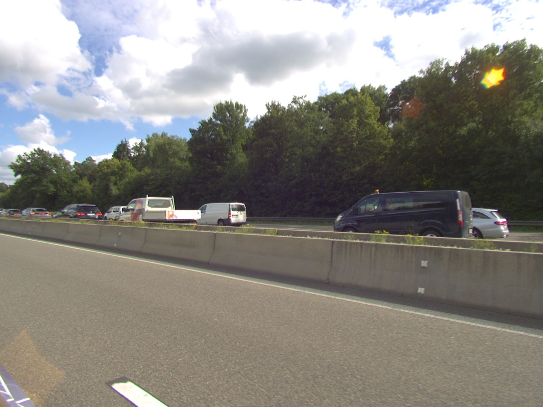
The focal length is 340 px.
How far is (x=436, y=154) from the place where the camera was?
32575 mm

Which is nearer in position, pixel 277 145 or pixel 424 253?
pixel 424 253

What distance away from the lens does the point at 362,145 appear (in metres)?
36.3

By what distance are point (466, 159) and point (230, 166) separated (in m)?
32.2

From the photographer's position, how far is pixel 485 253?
16.3ft

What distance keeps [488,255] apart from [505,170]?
27.7m

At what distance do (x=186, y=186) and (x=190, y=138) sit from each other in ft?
24.7

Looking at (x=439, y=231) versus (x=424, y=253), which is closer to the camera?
(x=424, y=253)

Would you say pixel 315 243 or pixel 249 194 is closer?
pixel 315 243

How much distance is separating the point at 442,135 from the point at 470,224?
2283cm

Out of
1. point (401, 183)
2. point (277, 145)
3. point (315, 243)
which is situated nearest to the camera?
point (315, 243)

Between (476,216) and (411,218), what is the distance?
6.22ft

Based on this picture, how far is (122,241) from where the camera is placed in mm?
11982

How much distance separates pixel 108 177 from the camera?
75220mm

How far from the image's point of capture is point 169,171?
6280 centimetres

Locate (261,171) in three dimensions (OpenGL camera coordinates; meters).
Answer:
(-1.40, 4.40, -47.88)

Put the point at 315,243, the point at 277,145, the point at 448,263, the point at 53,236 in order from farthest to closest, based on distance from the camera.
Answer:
the point at 277,145 → the point at 53,236 → the point at 315,243 → the point at 448,263

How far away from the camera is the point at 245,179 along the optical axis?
5335 centimetres

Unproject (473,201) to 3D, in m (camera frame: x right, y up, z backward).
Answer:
(6.34, 0.05, -10.76)

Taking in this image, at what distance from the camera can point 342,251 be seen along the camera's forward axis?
21.1ft

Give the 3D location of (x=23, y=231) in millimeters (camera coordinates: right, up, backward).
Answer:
(-14890, -1633, -20022)

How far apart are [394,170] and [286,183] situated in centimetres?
1348

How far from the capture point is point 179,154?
203ft
